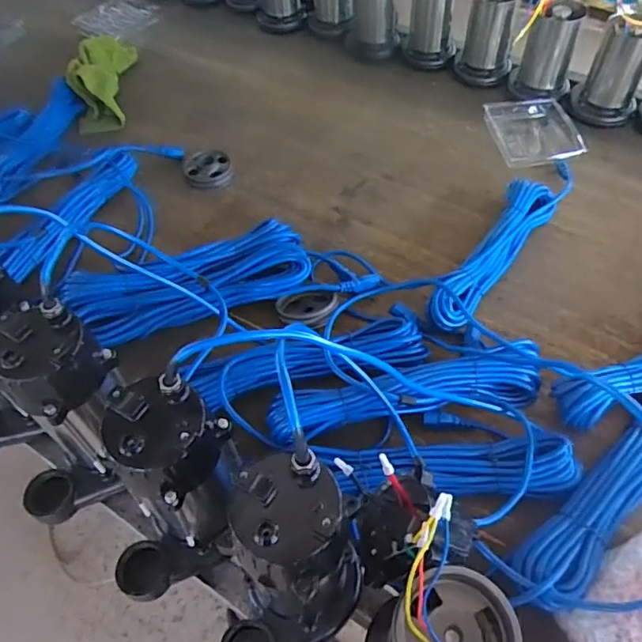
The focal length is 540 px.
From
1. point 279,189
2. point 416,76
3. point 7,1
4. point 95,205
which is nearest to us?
point 95,205

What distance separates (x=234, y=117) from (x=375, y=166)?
1.190 ft

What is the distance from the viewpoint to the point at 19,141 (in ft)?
3.358

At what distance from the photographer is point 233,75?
4.225 feet

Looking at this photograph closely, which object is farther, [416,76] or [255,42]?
[255,42]

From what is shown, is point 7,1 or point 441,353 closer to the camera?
point 441,353

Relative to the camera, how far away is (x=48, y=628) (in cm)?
127.3

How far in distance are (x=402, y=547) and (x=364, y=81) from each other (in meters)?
0.998

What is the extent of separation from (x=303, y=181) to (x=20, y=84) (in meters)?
0.892

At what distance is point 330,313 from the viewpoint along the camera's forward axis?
780mm

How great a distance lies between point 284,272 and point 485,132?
521mm

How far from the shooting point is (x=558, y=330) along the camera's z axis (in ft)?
2.630

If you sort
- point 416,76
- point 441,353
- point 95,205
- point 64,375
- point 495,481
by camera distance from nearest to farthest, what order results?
1. point 64,375
2. point 495,481
3. point 441,353
4. point 95,205
5. point 416,76

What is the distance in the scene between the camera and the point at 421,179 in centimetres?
98.5

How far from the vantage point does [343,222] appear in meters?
0.930

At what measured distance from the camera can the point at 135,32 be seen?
1.386 m

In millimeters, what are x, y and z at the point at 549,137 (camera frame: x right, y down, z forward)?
(465, -373, 1105)

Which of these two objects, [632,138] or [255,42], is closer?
[632,138]

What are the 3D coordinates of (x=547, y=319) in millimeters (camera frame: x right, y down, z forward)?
(338, -2, 809)

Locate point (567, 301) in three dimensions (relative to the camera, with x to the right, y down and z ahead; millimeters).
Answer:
(372, -29, 818)

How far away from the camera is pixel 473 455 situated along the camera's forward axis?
625 millimetres

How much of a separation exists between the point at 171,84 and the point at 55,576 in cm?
121.5

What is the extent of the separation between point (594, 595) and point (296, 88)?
3.579 feet
